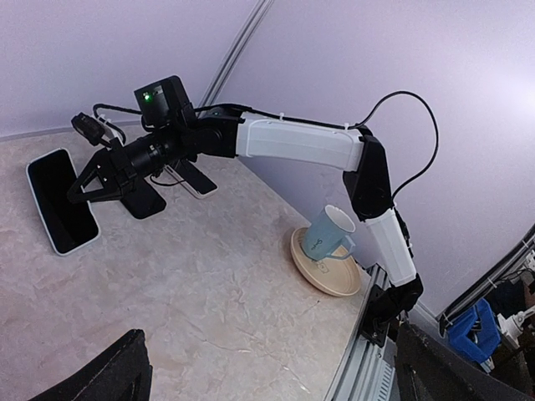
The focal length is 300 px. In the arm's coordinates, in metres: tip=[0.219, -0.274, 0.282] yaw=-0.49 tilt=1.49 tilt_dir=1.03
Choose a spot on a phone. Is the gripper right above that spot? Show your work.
Phone: at (71, 225)
Going straight down, the gripper lands: below the image
Offset right in the image ≈ -0.178 m
Offset up in the image ≈ 0.230 m
Image right, in the arm's axes = (cos(yaw), sin(yaw)) = (cos(-0.49), sin(-0.49)) = (0.882, -0.471)
Image up, in the arm's axes = (-sin(yaw), cos(yaw)) = (0.471, 0.882)
Move = offset right · image right + offset up · image up = -0.178 · (0.882, -0.471) + 0.230 · (0.471, 0.882) = (-0.049, 0.287) m
Goal = tip + move = (0.219, -0.274) + (-0.049, 0.287) = (0.170, 0.013) m
Distance to move = √((-0.049)² + 0.287²) = 0.291 m
Lined up (within 0.02 m)? 0.291 ≥ 0.02, so no
